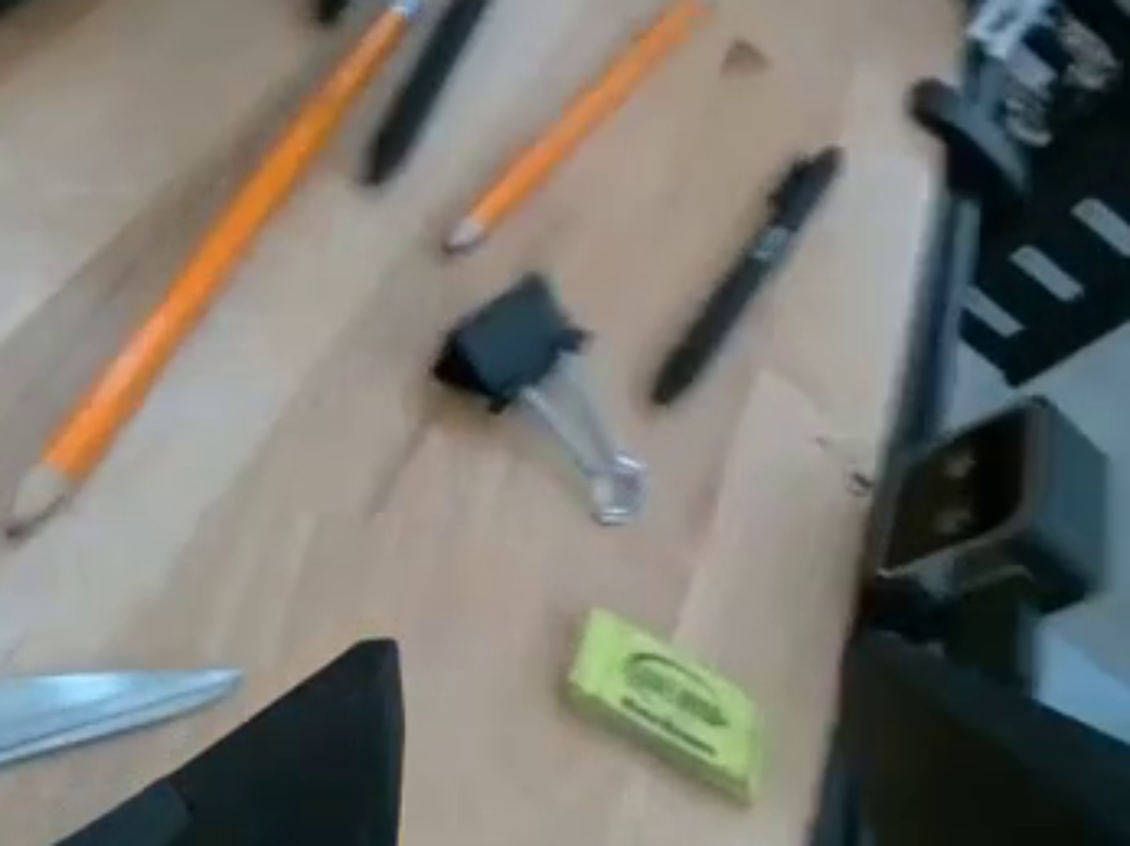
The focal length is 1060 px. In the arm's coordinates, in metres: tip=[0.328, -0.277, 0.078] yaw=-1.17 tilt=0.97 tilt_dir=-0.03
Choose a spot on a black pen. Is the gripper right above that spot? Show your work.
Black pen: at (805, 184)
Going straight down, the gripper lands at: (311, 812)
Offset right in the image ≈ 0.134 m
Offset up in the image ≈ 0.199 m
Image right, in the arm's axes = (cos(yaw), sin(yaw)) = (cos(-1.17), sin(-1.17)) = (0.390, -0.921)
Image up, in the arm's axes = (-sin(yaw), cos(yaw)) = (0.921, 0.390)
Move = offset right × image right + offset up × image up = 0.134 × (0.390, -0.921) + 0.199 × (0.921, 0.390) = (0.236, -0.046) m
Goal = tip + move = (0.328, -0.277) + (0.236, -0.046) = (0.564, -0.323) m
Length of the move = √(0.236² + (-0.046)²) = 0.240 m
Lined up (within 0.02 m)? 0.240 ≥ 0.02, so no
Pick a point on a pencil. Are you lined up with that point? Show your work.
Pencil: at (86, 439)
Going straight down, the gripper lands at: (311, 812)
Offset right in the image ≈ -0.047 m
Offset up in the image ≈ 0.057 m
Image right, in the arm's axes = (cos(yaw), sin(yaw)) = (cos(-1.17), sin(-1.17)) = (0.390, -0.921)
Image up, in the arm's axes = (-sin(yaw), cos(yaw)) = (0.921, 0.390)
Move = offset right × image right + offset up × image up = -0.047 × (0.390, -0.921) + 0.057 × (0.921, 0.390) = (0.034, 0.066) m
Goal = tip + move = (0.328, -0.277) + (0.034, 0.066) = (0.362, -0.211) m
Length of the move = √(0.034² + 0.066²) = 0.074 m
Lined up (within 0.02 m)? 0.074 ≥ 0.02, so no
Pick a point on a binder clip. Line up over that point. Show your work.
Binder clip: at (514, 344)
Going straight down, the gripper lands at: (311, 812)
Offset right in the image ≈ 0.031 m
Offset up in the image ≈ 0.099 m
Image right, in the arm's axes = (cos(yaw), sin(yaw)) = (cos(-1.17), sin(-1.17)) = (0.390, -0.921)
Image up, in the arm's axes = (-sin(yaw), cos(yaw)) = (0.921, 0.390)
Move = offset right × image right + offset up × image up = 0.031 × (0.390, -0.921) + 0.099 × (0.921, 0.390) = (0.103, 0.010) m
Goal = tip + move = (0.328, -0.277) + (0.103, 0.010) = (0.431, -0.267) m
Length of the move = √(0.103² + 0.010²) = 0.103 m
Lined up before the move (within 0.02 m)? 0.103 ≥ 0.02, so no
